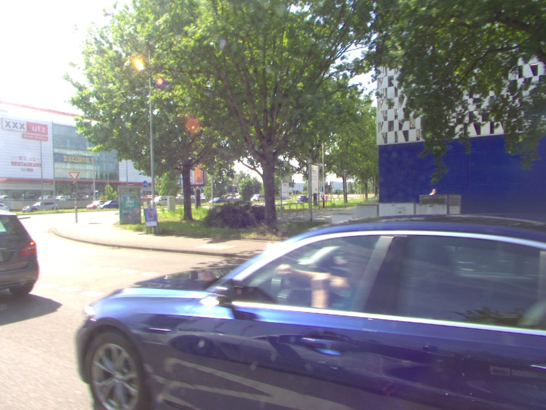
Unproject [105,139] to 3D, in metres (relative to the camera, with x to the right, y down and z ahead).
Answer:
(-10.52, -3.94, 22.73)

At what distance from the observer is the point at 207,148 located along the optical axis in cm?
2568

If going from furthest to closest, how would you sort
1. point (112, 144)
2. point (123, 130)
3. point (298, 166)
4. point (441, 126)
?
point (298, 166), point (123, 130), point (112, 144), point (441, 126)

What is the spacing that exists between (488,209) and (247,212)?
39.6 feet

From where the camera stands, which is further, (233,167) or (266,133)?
(233,167)

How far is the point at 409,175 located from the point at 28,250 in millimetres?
24504

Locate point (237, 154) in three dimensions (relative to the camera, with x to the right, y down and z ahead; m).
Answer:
(-2.80, -3.82, 29.10)

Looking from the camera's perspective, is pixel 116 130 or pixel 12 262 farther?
pixel 116 130

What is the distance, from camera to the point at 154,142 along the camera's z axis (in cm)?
1918

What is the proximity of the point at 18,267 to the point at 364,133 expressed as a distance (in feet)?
148

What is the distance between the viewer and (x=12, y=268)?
5.76m

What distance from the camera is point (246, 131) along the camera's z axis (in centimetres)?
1504

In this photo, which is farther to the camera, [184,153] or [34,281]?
[184,153]

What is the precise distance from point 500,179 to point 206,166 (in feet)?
69.6

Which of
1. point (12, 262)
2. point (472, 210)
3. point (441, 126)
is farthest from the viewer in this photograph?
point (441, 126)

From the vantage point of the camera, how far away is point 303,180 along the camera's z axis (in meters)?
46.3

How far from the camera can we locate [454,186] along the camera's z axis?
24.9 metres

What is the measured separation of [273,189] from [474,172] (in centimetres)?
1555

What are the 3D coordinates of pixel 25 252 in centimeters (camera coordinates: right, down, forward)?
(-415, 76, 598)

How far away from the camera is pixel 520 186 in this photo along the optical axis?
2315 cm

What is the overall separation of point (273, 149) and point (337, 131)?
4.67m

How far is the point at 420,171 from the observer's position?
25898 mm

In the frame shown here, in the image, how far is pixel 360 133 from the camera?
48.0 m
